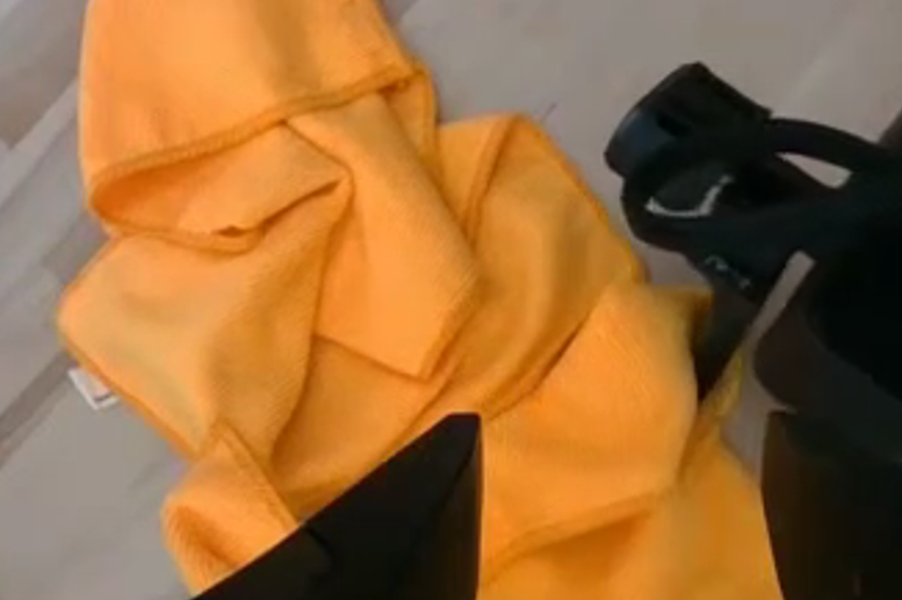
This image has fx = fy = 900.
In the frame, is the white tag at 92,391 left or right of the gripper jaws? left
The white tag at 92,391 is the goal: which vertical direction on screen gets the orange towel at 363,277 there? down
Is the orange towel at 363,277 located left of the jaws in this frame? yes
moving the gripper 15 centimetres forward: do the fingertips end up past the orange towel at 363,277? no
